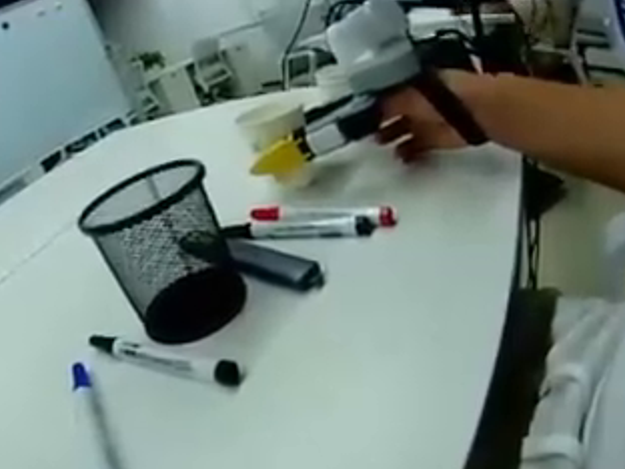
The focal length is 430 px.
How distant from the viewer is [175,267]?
24.0 centimetres

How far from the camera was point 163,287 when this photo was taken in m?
0.242

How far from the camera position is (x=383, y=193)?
1.250ft

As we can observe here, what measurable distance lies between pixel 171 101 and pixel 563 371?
4.488 m

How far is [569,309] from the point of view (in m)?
0.316

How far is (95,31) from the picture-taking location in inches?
52.50

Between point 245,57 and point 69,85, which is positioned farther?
point 245,57

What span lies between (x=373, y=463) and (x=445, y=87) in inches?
12.00

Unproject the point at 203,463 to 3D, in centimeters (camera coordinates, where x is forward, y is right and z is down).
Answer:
(18.1, -5.1, 11.3)

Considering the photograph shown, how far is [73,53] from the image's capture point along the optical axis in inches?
50.01

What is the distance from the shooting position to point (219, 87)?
473.1 centimetres

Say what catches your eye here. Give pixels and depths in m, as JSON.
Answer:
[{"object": "blue marker", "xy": [99, 441], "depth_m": 0.189}, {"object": "black marker", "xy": [169, 359], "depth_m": 0.239}, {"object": "red marker", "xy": [333, 213], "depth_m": 0.351}]

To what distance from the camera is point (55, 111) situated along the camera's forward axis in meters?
1.242

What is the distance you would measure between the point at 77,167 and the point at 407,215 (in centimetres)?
91.9

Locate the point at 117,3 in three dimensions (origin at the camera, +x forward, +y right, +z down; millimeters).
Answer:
(5216, -2687, -3650)

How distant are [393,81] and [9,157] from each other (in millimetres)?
1307

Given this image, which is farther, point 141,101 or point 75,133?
point 141,101

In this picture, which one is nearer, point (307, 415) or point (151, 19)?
point (307, 415)
